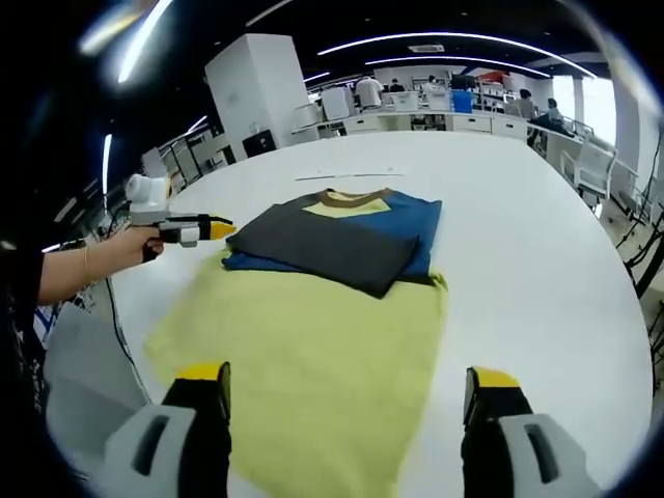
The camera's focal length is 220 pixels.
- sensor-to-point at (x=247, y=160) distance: 128.6 centimeters
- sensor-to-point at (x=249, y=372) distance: 17.3 centimeters
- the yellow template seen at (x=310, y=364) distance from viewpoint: 17.0 centimeters
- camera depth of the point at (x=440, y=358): 14.9 centimeters
